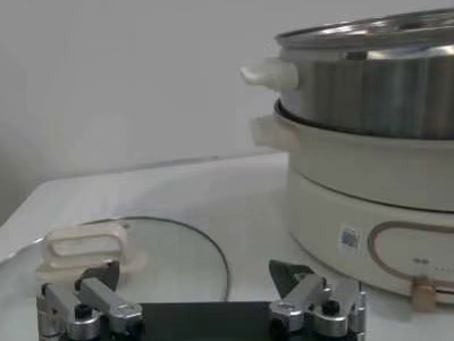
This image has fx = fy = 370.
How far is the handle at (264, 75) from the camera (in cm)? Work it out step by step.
True size: about 5.2 cm
Opposite edges: (241, 75), (297, 75)
Size in pixels = 297 - 241 = 56 px
Distance = focal length * true size / size in pixels = 370 * 5.2 / 56 = 34.4 cm
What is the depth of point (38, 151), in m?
0.716
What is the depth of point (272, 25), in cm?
62.4
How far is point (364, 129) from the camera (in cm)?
28.3
